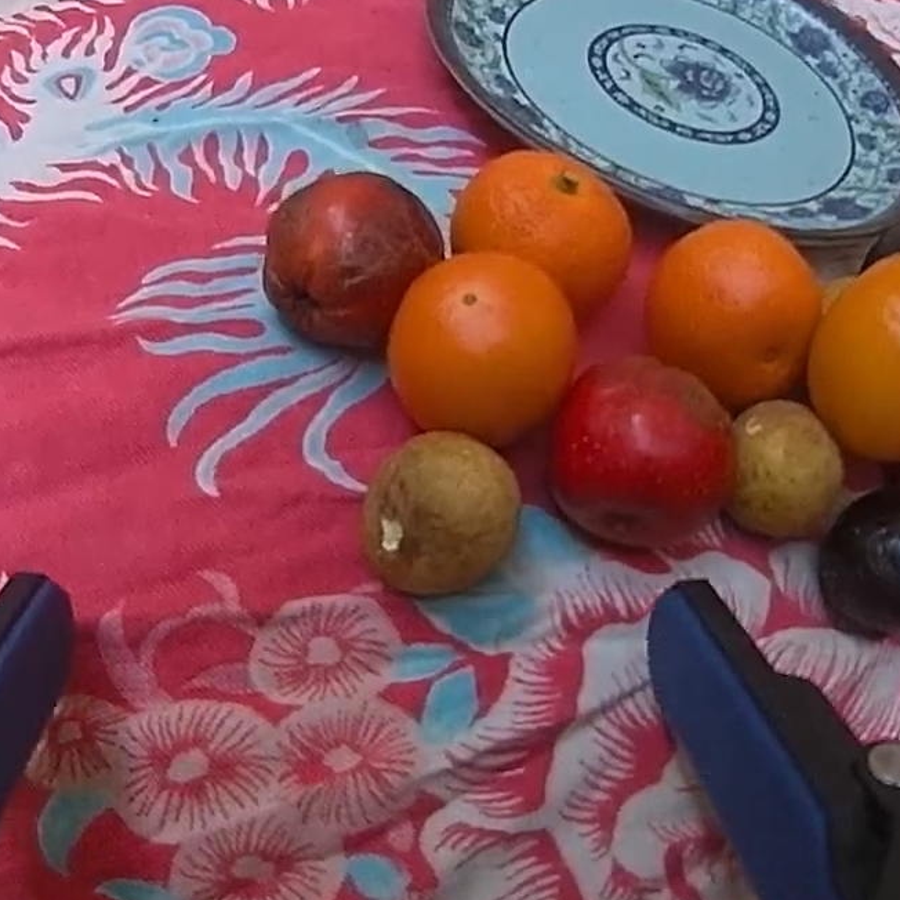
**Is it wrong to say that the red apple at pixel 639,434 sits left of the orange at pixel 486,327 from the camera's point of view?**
Yes.

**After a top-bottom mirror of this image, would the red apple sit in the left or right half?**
Right.

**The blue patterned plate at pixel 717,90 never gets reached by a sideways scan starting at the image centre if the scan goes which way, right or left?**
Left.

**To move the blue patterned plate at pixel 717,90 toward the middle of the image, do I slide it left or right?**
Left.

